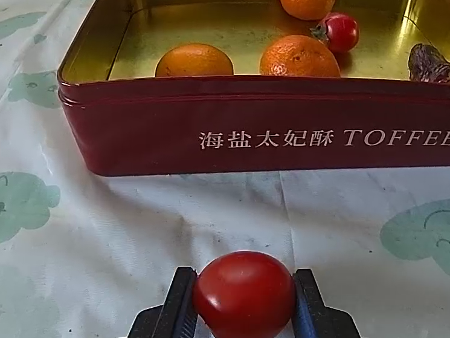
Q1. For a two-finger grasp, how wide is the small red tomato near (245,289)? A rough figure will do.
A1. Best guess: 28mm.

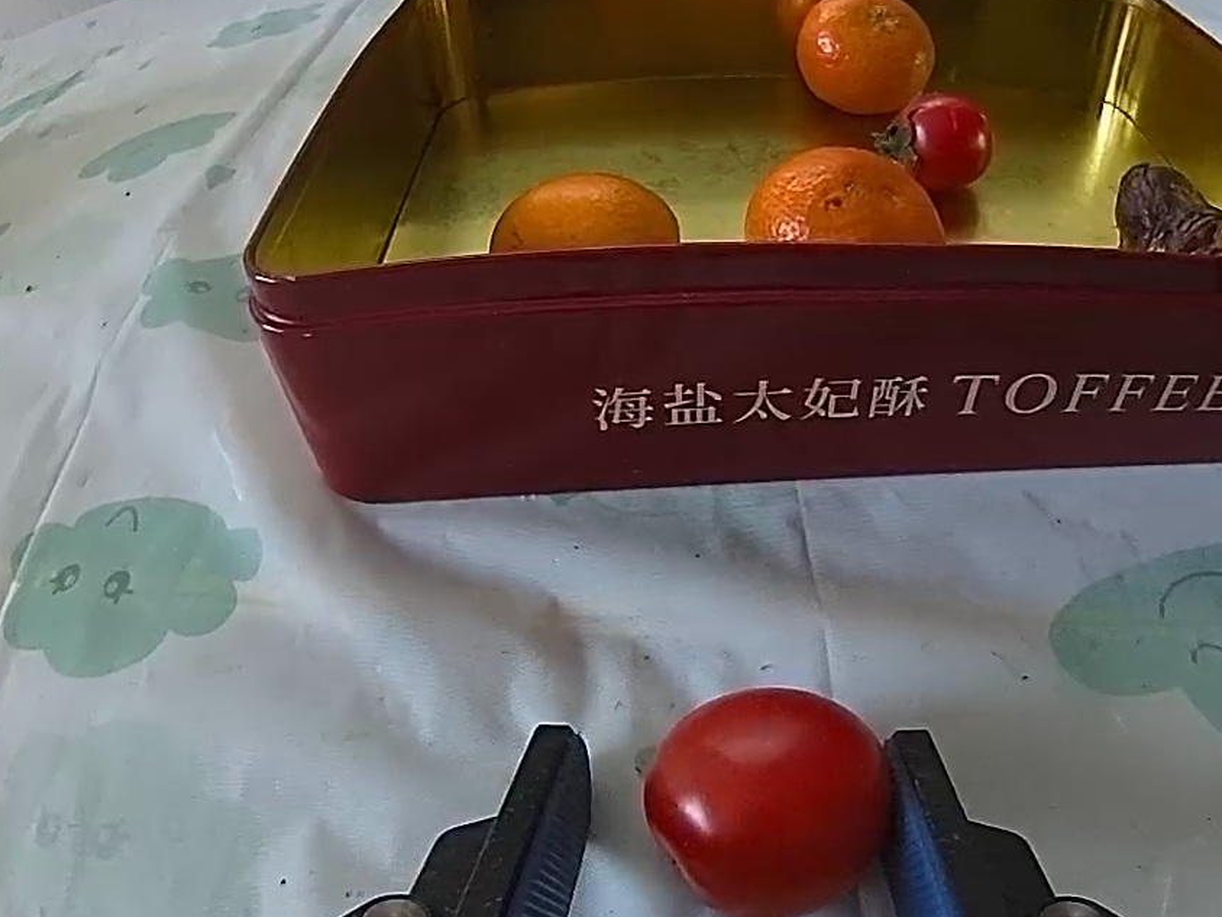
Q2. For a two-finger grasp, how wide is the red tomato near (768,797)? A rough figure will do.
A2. Best guess: 30mm.

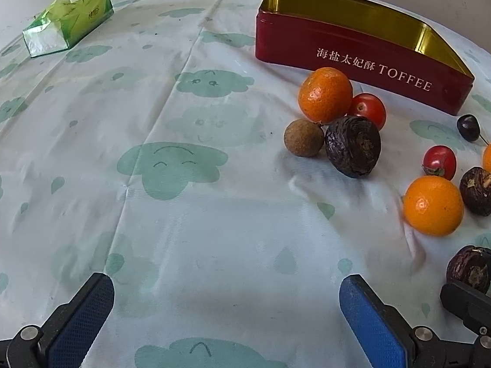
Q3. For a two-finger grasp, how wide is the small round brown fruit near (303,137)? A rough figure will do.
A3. Best guess: 24mm.

